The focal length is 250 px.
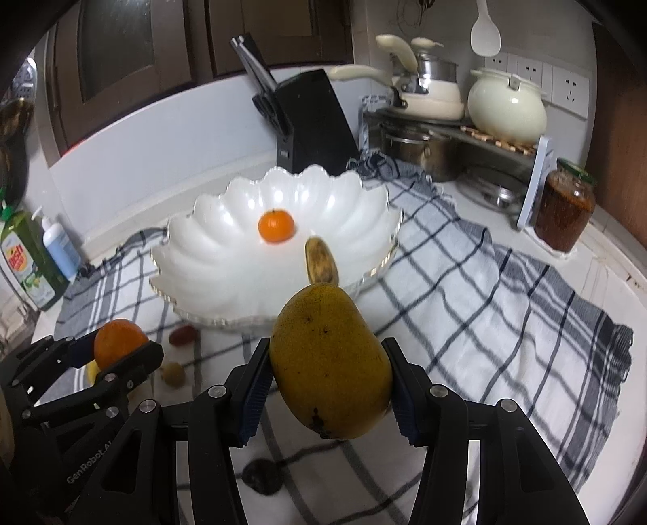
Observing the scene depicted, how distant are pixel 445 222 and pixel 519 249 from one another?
0.438 ft

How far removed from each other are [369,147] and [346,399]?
579 millimetres

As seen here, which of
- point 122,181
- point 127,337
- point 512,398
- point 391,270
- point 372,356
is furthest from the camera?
point 122,181

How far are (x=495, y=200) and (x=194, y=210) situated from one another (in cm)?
53.1

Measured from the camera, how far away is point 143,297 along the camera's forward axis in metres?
0.28

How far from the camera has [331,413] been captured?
0.08m

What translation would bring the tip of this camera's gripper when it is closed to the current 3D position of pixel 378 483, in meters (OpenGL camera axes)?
(0.035, -0.110, -0.001)

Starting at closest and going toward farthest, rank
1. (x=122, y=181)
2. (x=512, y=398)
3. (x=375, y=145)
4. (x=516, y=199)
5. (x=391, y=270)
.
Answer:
(x=512, y=398), (x=391, y=270), (x=516, y=199), (x=122, y=181), (x=375, y=145)

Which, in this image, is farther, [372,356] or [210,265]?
[210,265]

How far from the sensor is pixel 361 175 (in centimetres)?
46.3

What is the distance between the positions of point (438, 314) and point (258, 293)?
190 mm

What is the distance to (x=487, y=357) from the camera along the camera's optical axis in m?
0.19

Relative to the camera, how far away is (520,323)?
0.21 metres

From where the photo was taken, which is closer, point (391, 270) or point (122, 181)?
point (391, 270)

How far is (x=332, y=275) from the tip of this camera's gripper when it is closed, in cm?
11.6

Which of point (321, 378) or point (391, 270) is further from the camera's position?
point (391, 270)

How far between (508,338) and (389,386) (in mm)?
197

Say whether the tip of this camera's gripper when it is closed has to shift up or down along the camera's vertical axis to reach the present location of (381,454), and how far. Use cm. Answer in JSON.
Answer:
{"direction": "down", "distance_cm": 9.3}

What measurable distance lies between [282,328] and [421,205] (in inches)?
13.58

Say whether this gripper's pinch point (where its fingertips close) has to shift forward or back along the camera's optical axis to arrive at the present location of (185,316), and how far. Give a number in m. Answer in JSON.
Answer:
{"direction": "forward", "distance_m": 0.034}

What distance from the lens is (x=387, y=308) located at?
9.66 inches

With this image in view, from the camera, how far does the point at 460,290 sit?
0.824 ft

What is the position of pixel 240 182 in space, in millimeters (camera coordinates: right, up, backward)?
(-133, 146, -348)

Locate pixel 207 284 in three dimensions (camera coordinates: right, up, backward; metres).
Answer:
(-0.142, -0.008, -0.273)

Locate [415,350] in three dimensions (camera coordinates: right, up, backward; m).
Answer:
(0.079, -0.065, -0.207)

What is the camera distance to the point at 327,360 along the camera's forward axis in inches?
3.55

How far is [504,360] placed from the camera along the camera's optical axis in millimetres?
184
